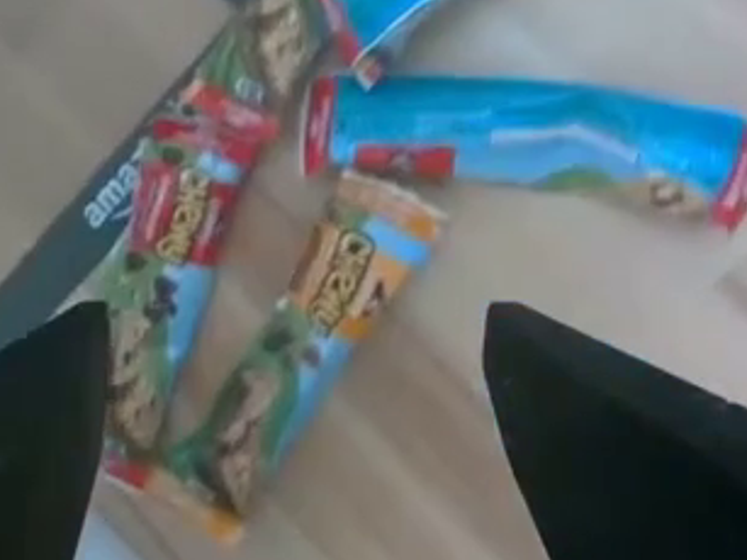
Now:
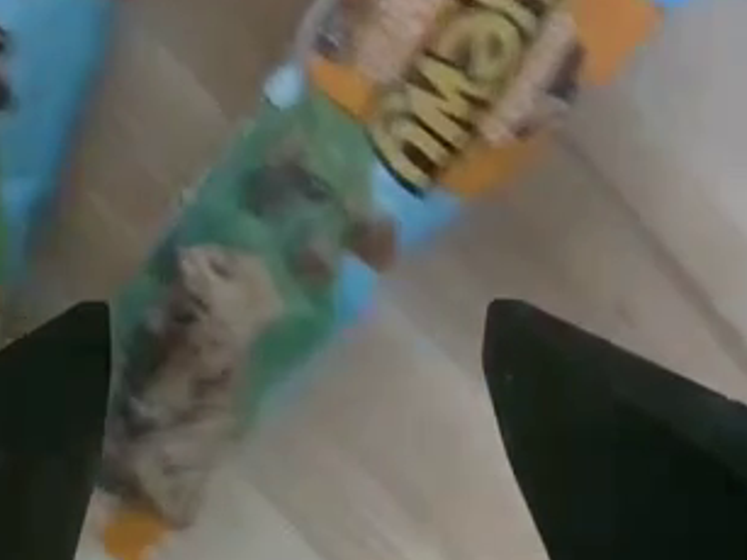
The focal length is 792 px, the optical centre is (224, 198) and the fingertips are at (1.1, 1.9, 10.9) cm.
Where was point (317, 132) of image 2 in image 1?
[292, 318]
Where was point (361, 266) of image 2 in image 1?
[308, 366]
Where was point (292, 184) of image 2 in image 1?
[282, 338]
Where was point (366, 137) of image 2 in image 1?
[307, 317]
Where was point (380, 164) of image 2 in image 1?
[312, 326]
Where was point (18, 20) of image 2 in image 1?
[180, 279]
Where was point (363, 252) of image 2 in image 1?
[308, 360]
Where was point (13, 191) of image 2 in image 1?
[172, 351]
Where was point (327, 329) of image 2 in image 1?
[299, 395]
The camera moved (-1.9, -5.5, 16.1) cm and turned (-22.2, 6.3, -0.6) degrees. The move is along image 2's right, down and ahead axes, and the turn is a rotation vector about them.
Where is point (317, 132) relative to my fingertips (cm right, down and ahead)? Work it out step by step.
Same point in image 1: (292, 318)
Lens distortion: small
Corrected for the turn = (292, 318) rotated by (22.2, -6.3, 0.6) degrees = (204, 7)
Parallax in y = 7 - 132 = -125 px
Pixels from centre = 7 - 198 = -191 px
Depth = (focal length · move down - pixels from centre · move ahead) / parallax = (792 · (-5.5) - (-191) · 16.1) / (-125) = (-4356 - (-3075.1)) / (-125) = -1280.9 / (-125) = 10.2 cm
Right of the camera = (x - centre x) · depth / focal length = (317 - 224) · 10.2 / 792 = 1.2 cm
Down from the camera = (y - centre y) · depth / focal length = (132 - 198) · 10.2 / 792 = -0.8 cm
From the fingertips = (right, down, depth) - fingertips = (1.2, -0.8, 10.2) - (1.1, 1.9, 10.9) = (0.1, -2.7, -0.7) cm
Between the fingers? no
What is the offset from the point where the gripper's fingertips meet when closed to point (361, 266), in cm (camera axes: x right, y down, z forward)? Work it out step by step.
Same point in image 1: (308, 366)
Lens distortion: small
Corrected for the turn = (308, 366) rotated by (22.2, -6.3, 0.6) degrees = (219, 55)
Parallax in y = 55 - 266 = -211 px
Pixels from centre = 55 - 198 = -143 px
Depth = (focal length · move down - pixels from centre · move ahead) / parallax = (792 · (-5.5) - (-143) · 16.1) / (-211) = (-4356 - (-2302.3)) / (-211) = -2053.7 / (-211) = 9.7 cm
Right of the camera = (x - centre x) · depth / focal length = (361 - 224) · 9.7 / 792 = 1.7 cm
Down from the camera = (y - centre y) · depth / focal length = (266 - 198) · 9.7 / 792 = 0.8 cm
From the fingertips = (right, down, depth) - fingertips = (1.7, 0.8, 9.7) - (1.1, 1.9, 10.9) = (0.6, -1.1, -1.2) cm
Between the fingers? maybe
